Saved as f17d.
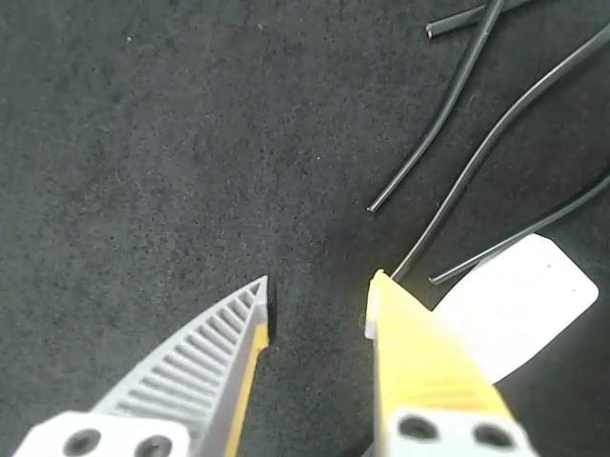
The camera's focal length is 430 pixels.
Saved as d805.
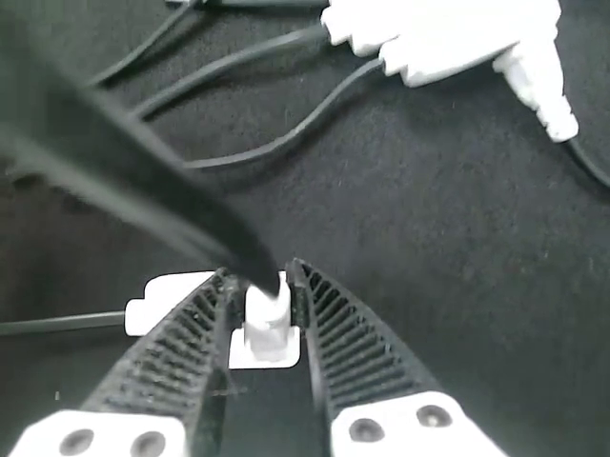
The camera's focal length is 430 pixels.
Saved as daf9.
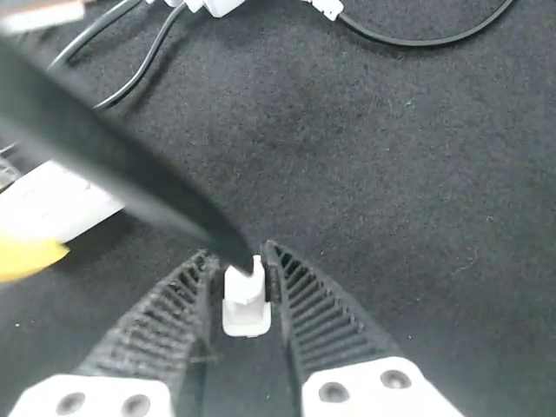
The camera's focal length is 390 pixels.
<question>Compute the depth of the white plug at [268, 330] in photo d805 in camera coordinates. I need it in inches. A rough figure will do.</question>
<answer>5 inches</answer>
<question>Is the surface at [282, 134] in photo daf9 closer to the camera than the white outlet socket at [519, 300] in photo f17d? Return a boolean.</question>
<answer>false</answer>
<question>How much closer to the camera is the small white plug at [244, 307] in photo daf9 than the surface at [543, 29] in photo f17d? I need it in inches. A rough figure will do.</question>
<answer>1 inch</answer>
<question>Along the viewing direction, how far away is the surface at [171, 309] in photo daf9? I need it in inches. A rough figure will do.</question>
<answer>4 inches</answer>
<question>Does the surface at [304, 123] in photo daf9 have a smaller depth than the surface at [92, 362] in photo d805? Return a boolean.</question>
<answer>false</answer>
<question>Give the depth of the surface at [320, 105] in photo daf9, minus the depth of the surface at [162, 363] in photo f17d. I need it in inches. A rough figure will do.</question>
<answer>4 inches</answer>
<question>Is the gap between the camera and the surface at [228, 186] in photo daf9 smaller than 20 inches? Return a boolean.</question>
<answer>true</answer>
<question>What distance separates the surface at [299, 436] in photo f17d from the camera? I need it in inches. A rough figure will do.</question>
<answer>7 inches</answer>
